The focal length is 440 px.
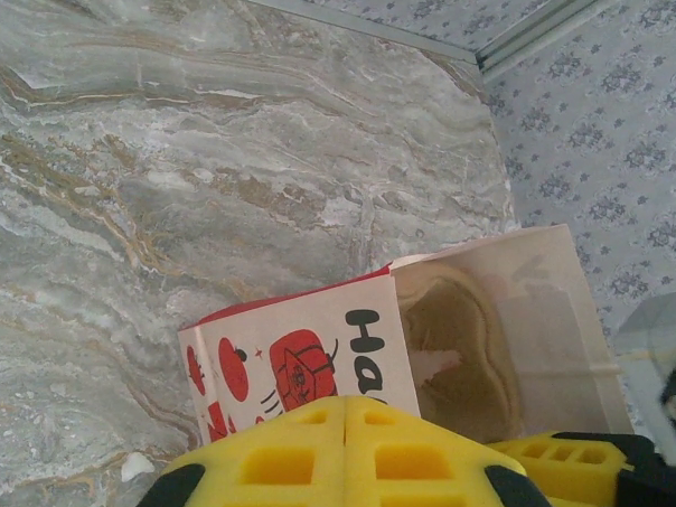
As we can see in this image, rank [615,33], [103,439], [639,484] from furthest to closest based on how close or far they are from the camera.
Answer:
1. [615,33]
2. [103,439]
3. [639,484]

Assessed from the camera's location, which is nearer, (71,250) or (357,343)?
(357,343)

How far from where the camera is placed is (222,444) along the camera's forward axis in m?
0.068

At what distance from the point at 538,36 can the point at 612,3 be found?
0.103 meters

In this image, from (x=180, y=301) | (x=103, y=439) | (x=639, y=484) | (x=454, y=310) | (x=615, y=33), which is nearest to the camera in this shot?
(x=639, y=484)

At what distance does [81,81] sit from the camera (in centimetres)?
34.4

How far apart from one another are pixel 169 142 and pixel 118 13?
119 millimetres

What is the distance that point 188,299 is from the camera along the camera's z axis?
356mm

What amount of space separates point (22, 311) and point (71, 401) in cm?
6.8

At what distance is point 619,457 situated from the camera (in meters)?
0.159

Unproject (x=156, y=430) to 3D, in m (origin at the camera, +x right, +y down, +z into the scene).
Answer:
(-0.134, 0.130, 0.321)

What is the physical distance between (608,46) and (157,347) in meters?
0.707

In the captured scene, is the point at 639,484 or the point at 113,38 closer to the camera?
the point at 639,484

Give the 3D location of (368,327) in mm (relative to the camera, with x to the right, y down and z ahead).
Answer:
(11, 26, 157)

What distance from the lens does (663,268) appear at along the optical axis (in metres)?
0.602

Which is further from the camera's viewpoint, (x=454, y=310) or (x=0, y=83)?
(x=0, y=83)

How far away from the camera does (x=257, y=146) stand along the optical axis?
428 mm

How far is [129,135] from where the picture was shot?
35.6cm

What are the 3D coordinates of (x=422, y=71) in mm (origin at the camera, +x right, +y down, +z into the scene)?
(118, -256, 615)

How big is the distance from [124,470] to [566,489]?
0.281 m

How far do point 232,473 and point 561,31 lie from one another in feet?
2.616

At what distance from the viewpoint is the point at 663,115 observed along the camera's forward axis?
0.585 metres

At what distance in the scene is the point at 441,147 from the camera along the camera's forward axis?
0.602 m
